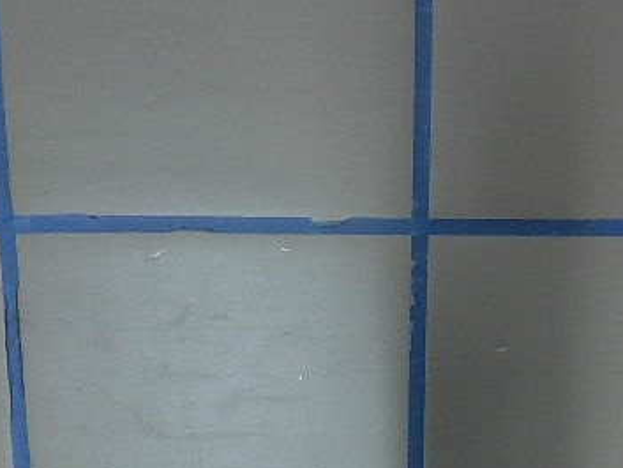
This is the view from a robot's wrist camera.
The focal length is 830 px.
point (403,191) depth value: 481 millimeters
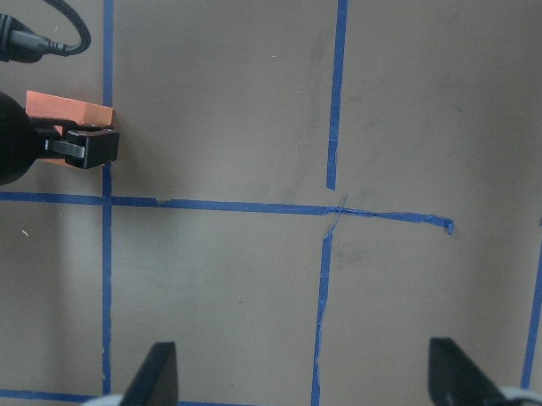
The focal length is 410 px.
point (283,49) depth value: 434 millimeters
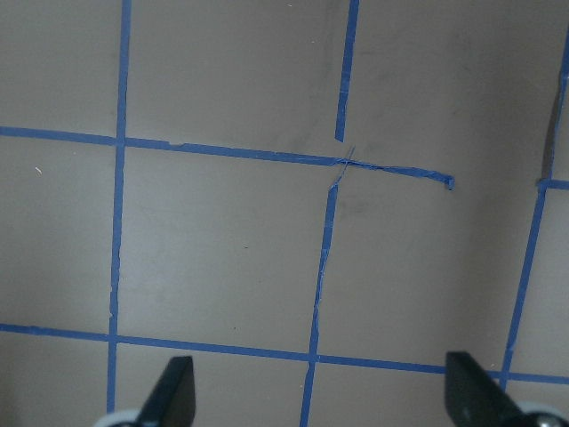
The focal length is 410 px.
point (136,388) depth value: 519 millimeters
